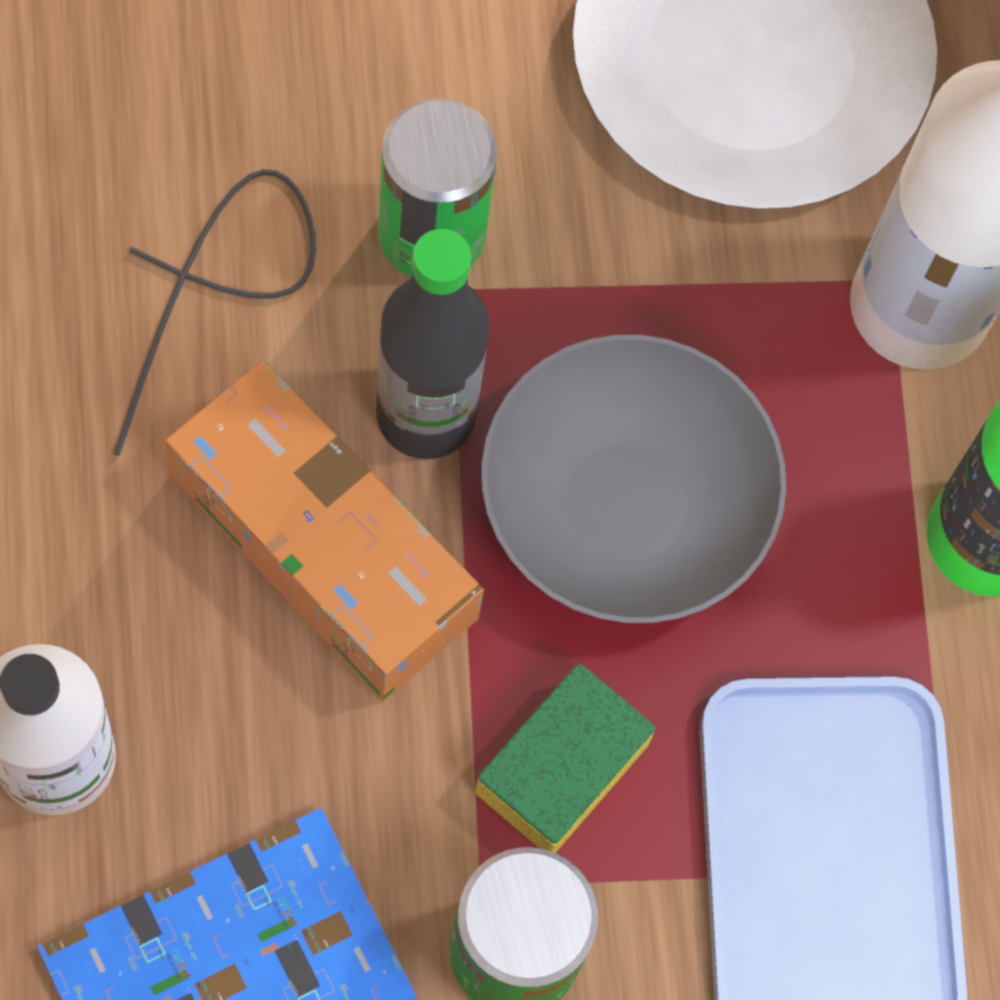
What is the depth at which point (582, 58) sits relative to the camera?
69.41 inches

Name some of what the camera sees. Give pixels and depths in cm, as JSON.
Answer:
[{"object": "can", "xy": [523, 927], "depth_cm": 149.6}]

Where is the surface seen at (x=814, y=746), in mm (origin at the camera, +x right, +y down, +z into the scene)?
(182, 143, 1649)

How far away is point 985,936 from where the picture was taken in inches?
63.84

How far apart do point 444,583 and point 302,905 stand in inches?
7.76

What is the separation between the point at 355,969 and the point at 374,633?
18.7 centimetres

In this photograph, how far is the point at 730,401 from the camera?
168.0 centimetres

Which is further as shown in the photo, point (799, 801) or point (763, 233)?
point (763, 233)

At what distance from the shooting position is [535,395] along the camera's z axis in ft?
5.499

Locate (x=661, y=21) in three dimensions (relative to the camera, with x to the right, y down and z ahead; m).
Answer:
(0.102, -0.302, 1.796)

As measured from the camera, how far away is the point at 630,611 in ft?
5.386

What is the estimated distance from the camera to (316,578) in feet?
5.259

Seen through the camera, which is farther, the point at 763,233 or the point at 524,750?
the point at 763,233

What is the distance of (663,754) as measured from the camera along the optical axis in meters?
1.645

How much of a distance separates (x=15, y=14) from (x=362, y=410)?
1.115 ft

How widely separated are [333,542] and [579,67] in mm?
358

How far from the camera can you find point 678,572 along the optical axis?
1672 millimetres
